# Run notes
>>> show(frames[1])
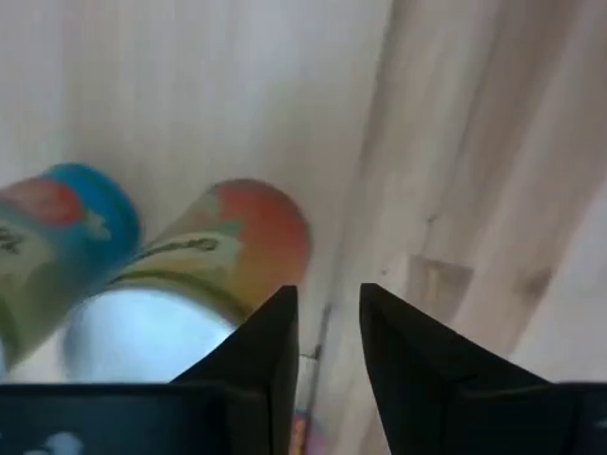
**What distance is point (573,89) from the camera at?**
204 mm

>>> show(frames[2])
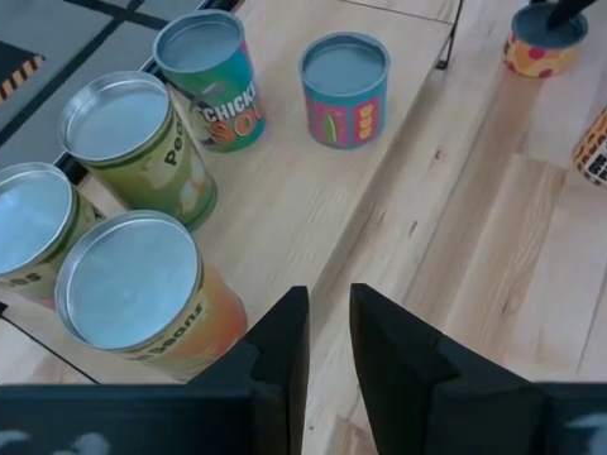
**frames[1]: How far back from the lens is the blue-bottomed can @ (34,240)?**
154 mm

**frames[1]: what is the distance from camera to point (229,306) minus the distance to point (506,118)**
-97 mm

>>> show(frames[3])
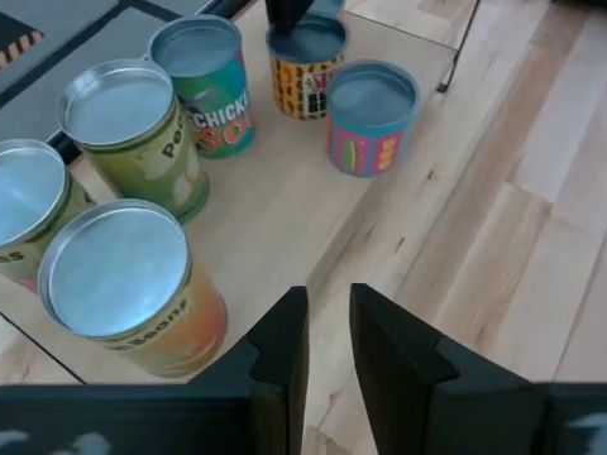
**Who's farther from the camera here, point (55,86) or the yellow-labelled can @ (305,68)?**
point (55,86)

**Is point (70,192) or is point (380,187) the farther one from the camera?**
point (380,187)

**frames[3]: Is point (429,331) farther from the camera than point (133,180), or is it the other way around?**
point (133,180)

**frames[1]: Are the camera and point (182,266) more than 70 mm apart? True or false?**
true

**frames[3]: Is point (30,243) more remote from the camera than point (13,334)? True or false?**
false

